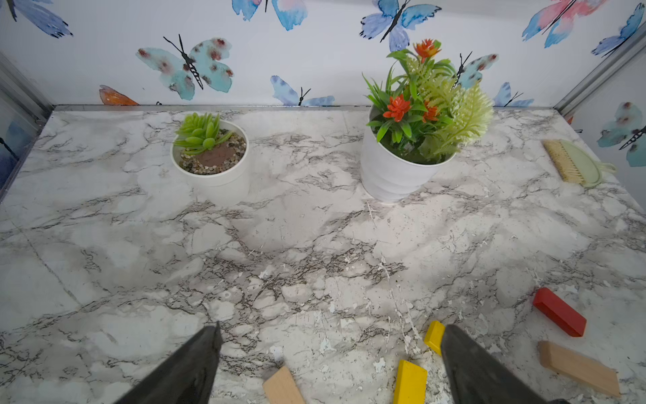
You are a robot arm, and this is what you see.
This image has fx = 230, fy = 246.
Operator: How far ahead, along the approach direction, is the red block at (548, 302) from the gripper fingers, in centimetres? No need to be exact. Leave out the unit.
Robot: 17
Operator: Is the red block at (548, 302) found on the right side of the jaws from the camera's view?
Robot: Yep
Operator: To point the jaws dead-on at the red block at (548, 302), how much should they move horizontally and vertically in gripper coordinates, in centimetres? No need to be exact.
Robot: right 32, down 18
